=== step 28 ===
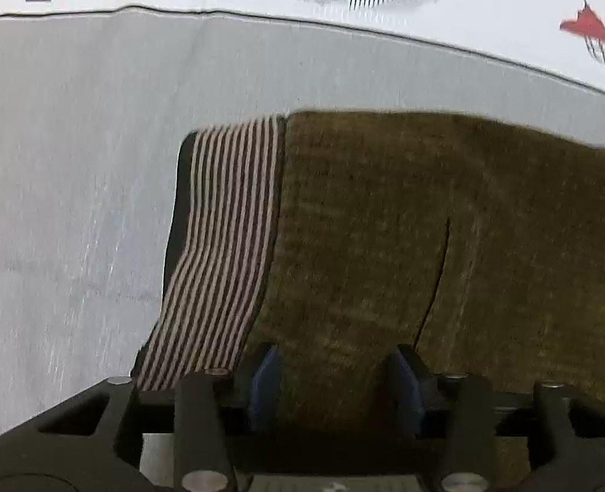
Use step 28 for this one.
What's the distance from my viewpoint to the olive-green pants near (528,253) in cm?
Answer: about 16.3 cm
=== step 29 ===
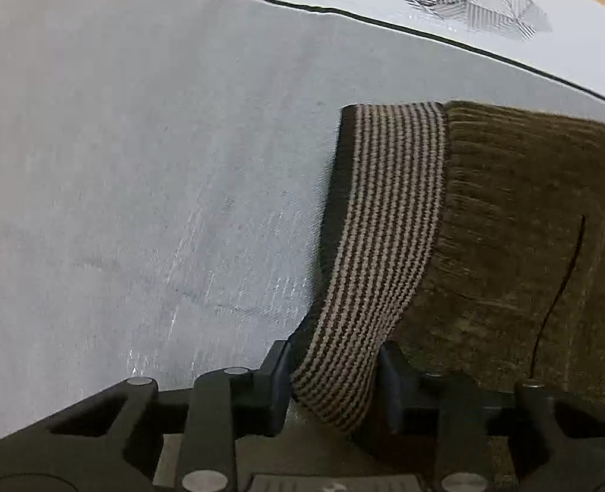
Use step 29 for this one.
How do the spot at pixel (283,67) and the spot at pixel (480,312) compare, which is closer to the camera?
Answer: the spot at pixel (480,312)
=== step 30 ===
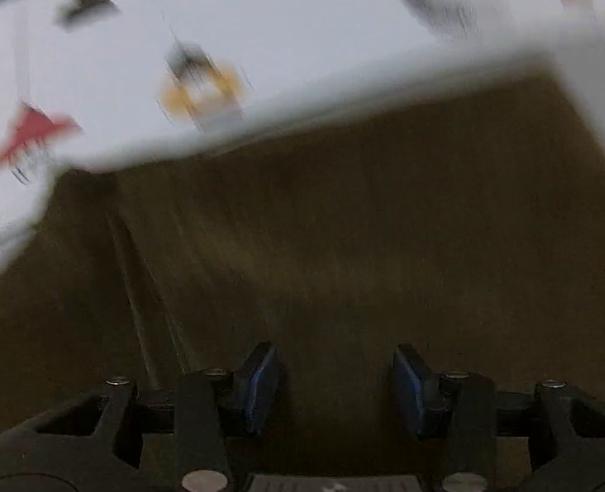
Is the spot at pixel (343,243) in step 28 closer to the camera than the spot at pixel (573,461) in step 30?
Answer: no
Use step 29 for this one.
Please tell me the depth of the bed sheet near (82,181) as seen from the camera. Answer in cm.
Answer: about 23.6 cm
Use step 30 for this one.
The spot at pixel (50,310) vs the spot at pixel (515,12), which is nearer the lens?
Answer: the spot at pixel (50,310)
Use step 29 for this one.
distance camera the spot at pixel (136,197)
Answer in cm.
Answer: about 23.3 cm
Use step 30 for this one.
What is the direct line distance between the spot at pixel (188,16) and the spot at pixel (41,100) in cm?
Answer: about 14.0 cm
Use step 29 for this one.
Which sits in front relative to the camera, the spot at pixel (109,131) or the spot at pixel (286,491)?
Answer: the spot at pixel (286,491)
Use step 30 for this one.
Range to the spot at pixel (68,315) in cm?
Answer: about 18.6 cm
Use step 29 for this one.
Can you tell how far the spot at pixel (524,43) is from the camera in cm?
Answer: about 26.6 cm
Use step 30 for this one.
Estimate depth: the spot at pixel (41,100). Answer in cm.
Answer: about 29.0 cm
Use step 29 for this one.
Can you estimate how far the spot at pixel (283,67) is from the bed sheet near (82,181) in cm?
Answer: about 13.9 cm
